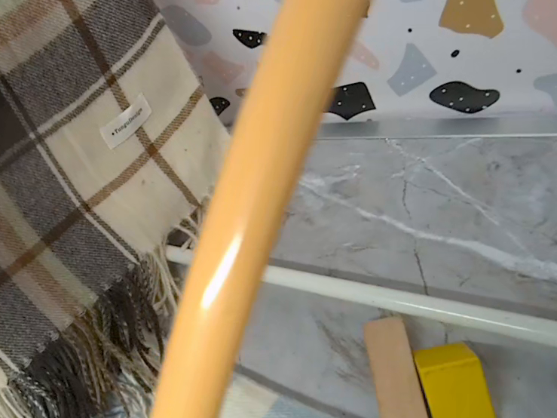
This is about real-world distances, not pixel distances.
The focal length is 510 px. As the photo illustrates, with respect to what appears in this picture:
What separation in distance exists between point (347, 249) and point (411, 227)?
1.80 inches

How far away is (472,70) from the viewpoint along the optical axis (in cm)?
47.3

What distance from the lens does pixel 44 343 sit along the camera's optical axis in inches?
14.43

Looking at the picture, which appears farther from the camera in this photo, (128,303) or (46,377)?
(128,303)

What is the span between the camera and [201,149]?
1.585 ft

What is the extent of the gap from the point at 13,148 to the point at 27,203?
42 millimetres

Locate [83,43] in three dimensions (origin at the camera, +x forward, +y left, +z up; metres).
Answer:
(0.410, 0.160, 0.126)

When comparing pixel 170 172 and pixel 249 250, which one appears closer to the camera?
pixel 249 250

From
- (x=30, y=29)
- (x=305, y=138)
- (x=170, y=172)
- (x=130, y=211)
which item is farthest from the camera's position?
(x=170, y=172)

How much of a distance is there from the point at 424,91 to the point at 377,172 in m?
0.084

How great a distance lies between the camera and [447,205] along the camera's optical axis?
419mm

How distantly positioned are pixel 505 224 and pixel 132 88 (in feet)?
0.975

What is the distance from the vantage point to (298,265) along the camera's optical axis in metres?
0.420

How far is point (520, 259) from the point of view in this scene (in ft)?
1.225

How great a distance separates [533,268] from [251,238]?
13.66 inches

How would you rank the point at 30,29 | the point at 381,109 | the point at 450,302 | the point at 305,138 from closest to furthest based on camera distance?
the point at 305,138, the point at 450,302, the point at 30,29, the point at 381,109

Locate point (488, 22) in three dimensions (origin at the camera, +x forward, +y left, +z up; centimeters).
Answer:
(44.5, -14.0, 12.0)

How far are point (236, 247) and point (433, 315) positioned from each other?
31.4 cm

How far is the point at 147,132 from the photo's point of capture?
0.457 metres

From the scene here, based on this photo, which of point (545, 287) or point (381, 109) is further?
point (381, 109)

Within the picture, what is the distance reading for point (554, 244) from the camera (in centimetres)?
37.4

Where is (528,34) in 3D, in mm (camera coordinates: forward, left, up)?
(441, -164, 108)

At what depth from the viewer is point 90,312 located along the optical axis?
386mm
